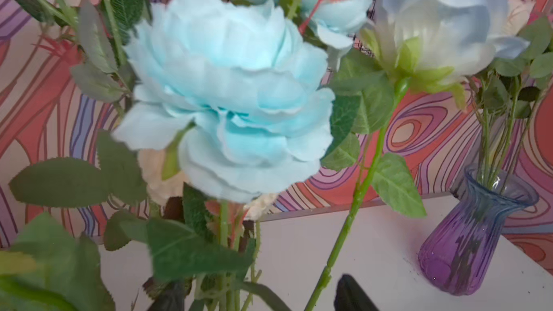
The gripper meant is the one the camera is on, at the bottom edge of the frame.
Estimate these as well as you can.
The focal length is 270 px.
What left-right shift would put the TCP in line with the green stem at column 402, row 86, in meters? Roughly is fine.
0.10 m to the right.
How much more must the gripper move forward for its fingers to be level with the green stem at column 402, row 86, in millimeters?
About 112 mm.
